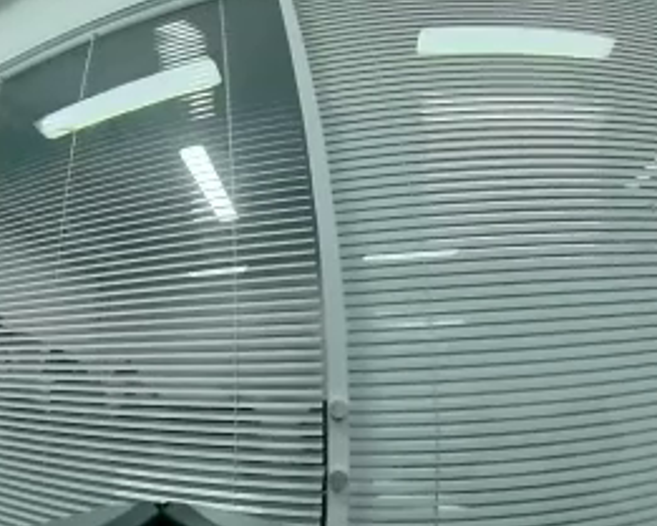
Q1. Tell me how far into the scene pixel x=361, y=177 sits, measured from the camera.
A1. approximately 765 mm

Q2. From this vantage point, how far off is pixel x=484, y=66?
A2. approximately 857 mm

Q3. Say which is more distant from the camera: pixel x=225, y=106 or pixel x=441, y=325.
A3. pixel x=225, y=106

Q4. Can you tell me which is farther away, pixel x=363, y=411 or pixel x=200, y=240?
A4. pixel x=200, y=240

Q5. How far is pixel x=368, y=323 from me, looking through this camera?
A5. approximately 673 mm

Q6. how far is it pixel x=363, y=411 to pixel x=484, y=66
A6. approximately 765 mm

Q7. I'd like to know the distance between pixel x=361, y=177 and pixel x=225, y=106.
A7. approximately 349 mm

